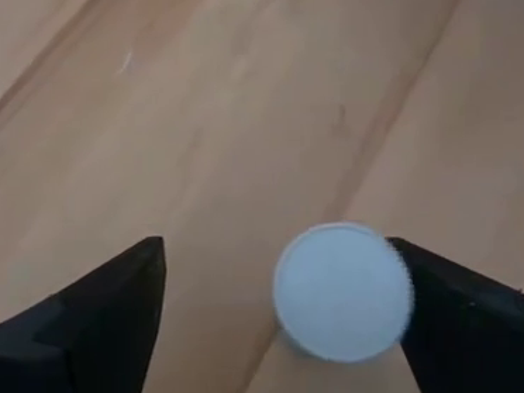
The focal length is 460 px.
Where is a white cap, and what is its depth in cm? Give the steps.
Location: (341, 293)
Edges: (343, 223), (343, 362)
Span in the image = 362 - 223 = 139 px
True span ~ 2.9 cm
Distance from the camera = focal length * true span / span in the image = 460 * 2.9 / 139 = 9.6 cm
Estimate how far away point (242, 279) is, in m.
0.16
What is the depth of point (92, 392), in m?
0.07
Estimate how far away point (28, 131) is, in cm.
18.3
